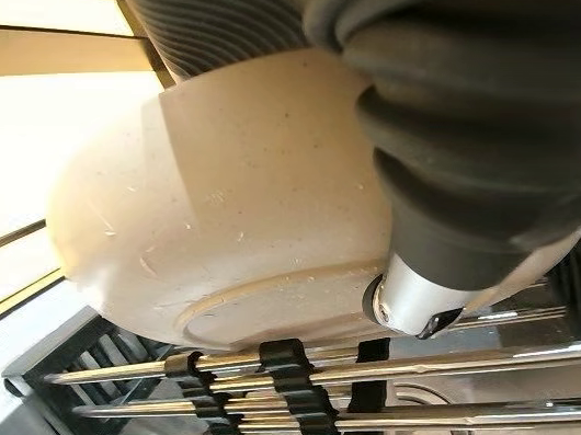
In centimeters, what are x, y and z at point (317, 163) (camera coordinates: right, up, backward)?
(0.7, 1.3, -8.5)

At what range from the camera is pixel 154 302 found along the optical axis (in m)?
0.118

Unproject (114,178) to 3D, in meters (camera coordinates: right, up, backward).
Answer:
(-0.046, 0.010, -0.093)

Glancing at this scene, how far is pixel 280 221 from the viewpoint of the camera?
93 mm

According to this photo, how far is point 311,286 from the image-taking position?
10.8 centimetres

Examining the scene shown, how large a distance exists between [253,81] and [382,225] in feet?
0.155

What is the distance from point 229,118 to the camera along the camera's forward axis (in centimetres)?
8.3

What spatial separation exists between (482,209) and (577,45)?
1.06 inches

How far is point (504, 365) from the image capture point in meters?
0.122

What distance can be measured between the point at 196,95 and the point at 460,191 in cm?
6.0

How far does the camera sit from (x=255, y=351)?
6.11 inches

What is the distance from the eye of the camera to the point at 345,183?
8.6 cm

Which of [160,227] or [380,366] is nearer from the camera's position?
[160,227]

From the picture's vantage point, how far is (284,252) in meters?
0.098

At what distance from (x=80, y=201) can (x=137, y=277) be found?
0.028 m

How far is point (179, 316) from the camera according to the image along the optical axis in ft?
0.404

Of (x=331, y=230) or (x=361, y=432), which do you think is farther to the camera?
(x=361, y=432)

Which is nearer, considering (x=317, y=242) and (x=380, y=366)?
(x=317, y=242)

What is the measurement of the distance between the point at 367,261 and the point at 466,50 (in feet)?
0.207

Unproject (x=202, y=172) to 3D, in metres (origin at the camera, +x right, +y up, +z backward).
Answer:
(-0.022, 0.011, -0.088)

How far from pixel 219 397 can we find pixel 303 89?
0.165 metres
